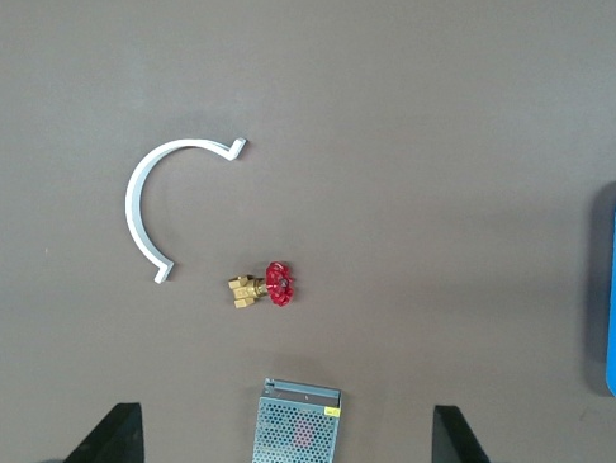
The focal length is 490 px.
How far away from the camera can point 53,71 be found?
1.942ft

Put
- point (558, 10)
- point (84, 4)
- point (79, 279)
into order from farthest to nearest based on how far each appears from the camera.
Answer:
point (79, 279), point (84, 4), point (558, 10)

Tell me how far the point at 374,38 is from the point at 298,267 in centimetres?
27.8

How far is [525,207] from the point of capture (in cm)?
57.0

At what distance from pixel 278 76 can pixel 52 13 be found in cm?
27.5

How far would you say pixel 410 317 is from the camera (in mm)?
599

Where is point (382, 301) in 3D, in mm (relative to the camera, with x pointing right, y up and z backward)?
(91, -86, -599)

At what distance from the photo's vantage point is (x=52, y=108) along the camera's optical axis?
0.598m

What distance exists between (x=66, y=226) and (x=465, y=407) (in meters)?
0.550

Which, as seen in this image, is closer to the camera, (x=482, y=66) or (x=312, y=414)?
(x=482, y=66)

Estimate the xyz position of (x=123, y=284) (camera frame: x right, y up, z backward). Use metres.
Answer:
(-0.232, -0.068, -0.622)

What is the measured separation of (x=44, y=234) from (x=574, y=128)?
649 mm

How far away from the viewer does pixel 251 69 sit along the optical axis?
574 mm

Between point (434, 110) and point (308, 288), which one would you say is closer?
point (434, 110)

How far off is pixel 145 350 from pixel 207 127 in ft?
0.965

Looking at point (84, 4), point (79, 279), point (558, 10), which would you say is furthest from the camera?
point (79, 279)

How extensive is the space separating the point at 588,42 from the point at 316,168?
0.334 m

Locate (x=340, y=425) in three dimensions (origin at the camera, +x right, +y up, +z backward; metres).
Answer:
(0.042, -0.250, -0.624)

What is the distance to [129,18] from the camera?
577mm

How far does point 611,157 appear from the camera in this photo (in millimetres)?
555

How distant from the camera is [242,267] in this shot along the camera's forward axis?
1.990 ft

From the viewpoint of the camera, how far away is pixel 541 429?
23.78 inches
